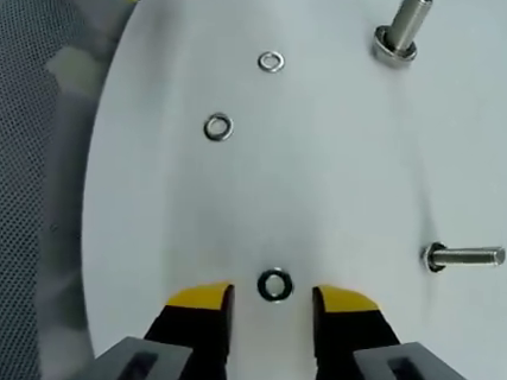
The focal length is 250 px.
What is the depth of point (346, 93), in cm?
15.6
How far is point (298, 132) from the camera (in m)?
0.15
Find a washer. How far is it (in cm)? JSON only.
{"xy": [274, 285], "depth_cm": 12.8}
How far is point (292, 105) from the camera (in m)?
0.15
